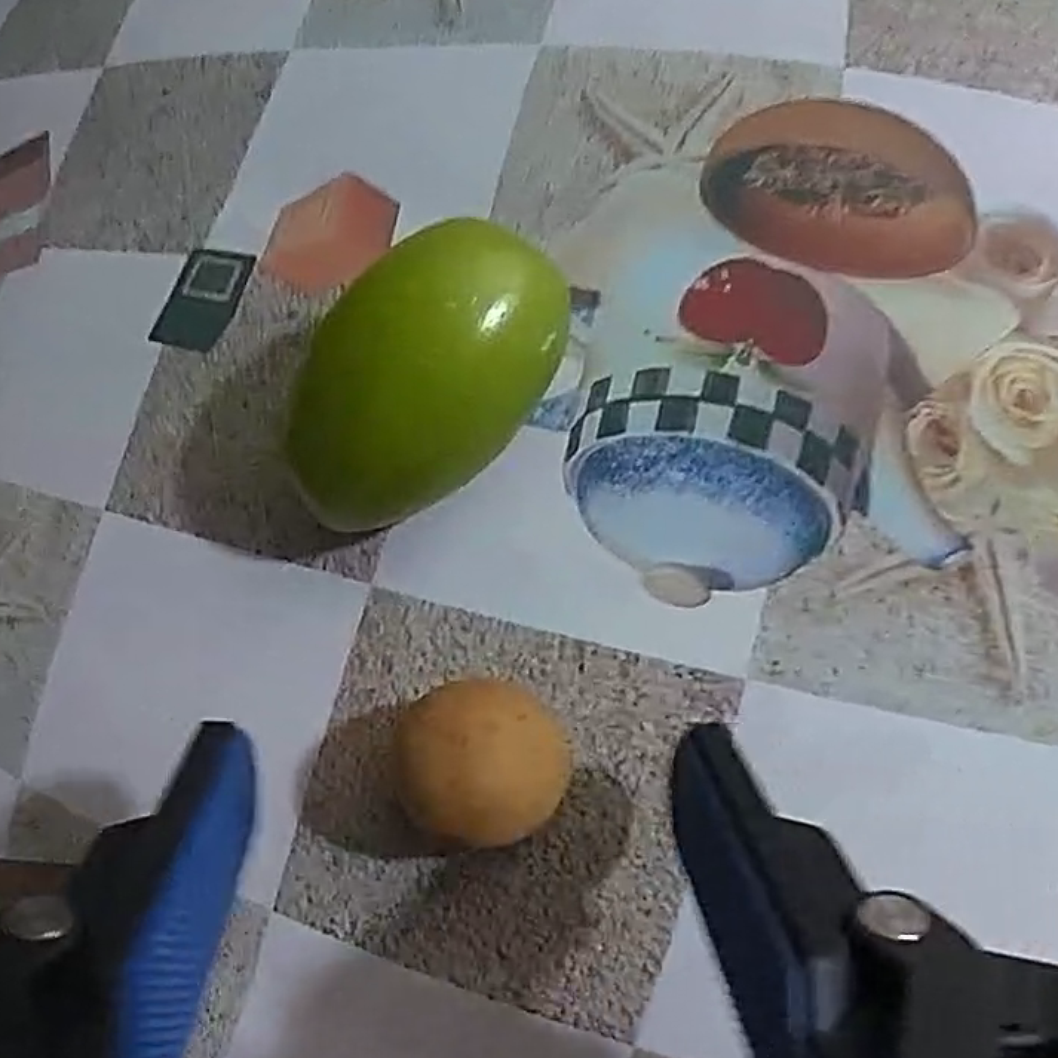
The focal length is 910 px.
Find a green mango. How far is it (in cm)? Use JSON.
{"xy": [438, 350], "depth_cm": 13.5}
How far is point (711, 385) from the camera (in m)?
0.153
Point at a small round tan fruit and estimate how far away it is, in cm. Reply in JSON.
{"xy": [478, 751], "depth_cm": 12.6}
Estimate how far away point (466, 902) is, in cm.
14.1
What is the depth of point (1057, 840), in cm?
11.3
